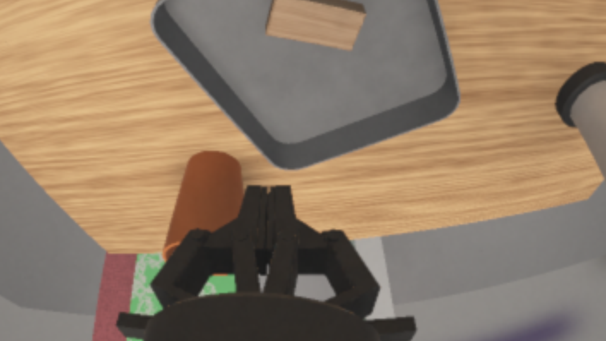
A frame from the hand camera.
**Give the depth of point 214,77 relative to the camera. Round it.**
Depth: 0.31 meters.

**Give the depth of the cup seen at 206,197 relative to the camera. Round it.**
Depth: 0.36 meters.

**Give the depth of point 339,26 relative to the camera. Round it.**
Depth: 0.27 meters.

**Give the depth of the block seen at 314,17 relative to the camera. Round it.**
Depth: 0.26 meters.

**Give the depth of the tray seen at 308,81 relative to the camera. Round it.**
Depth: 0.33 meters.

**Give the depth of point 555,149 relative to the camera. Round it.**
Depth: 0.45 meters.

